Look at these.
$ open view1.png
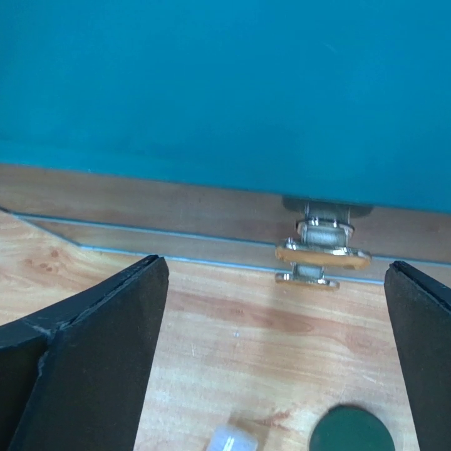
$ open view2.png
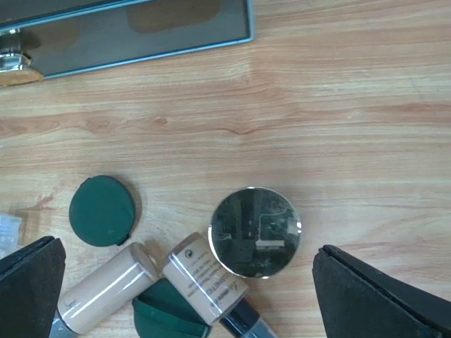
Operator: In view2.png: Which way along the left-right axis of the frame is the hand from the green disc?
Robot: right
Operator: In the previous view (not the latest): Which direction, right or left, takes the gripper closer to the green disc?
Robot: right
